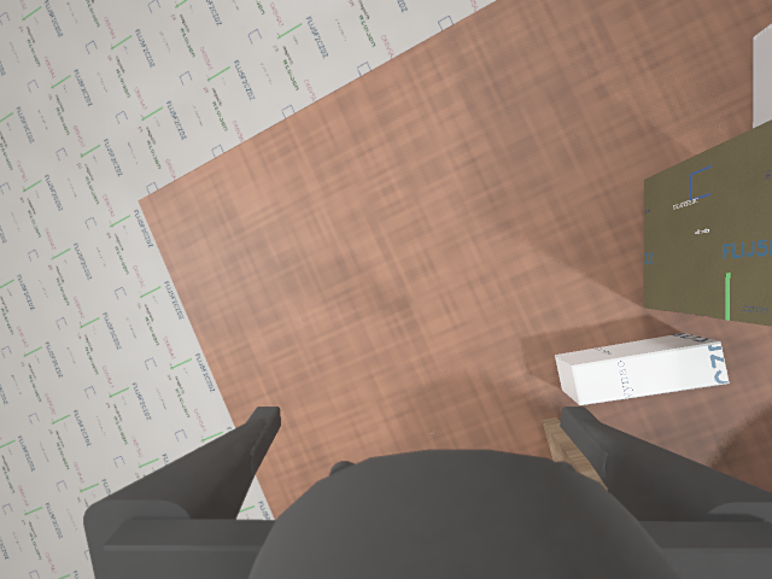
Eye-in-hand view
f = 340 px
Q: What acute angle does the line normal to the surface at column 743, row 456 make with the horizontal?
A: 90°
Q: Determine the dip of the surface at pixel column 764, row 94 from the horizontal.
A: 90°
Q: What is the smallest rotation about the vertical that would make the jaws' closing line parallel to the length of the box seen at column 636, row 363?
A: 12°
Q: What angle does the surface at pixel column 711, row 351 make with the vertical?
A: 89°
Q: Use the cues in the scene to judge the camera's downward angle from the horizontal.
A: 82°
